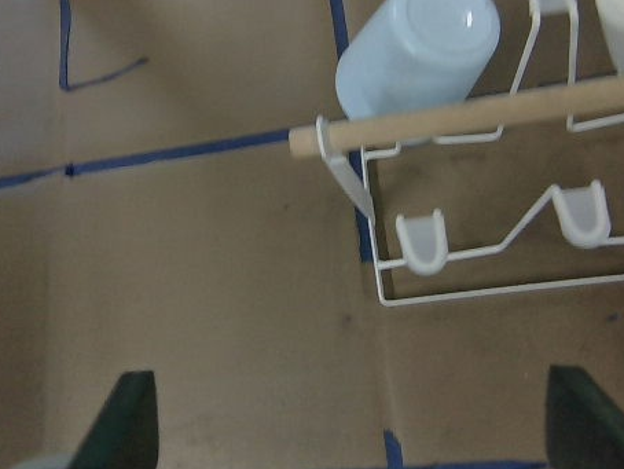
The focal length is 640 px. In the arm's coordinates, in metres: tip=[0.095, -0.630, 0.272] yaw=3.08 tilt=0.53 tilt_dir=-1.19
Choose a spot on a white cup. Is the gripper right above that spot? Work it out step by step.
White cup: at (422, 52)
Where the gripper would land: (429, 387)
Gap right in the picture ≈ 0.023 m
Gap up in the picture ≈ 0.148 m
Picture right, in the arm's axes = (cos(yaw), sin(yaw)) = (cos(3.08), sin(3.08)) = (-0.998, 0.062)
Picture up, in the arm's axes = (-sin(yaw), cos(yaw)) = (-0.062, -0.998)
Move = gap right × picture right + gap up × picture up = 0.023 × (-0.998, 0.062) + 0.148 × (-0.062, -0.998) = (-0.032, -0.146) m
New position = tip + move = (0.095, -0.630) + (-0.032, -0.146) = (0.063, -0.776) m
Distance to move = √((-0.032)² + (-0.146)²) = 0.149 m
Lined up (within 0.02 m)? 0.149 ≥ 0.02, so no
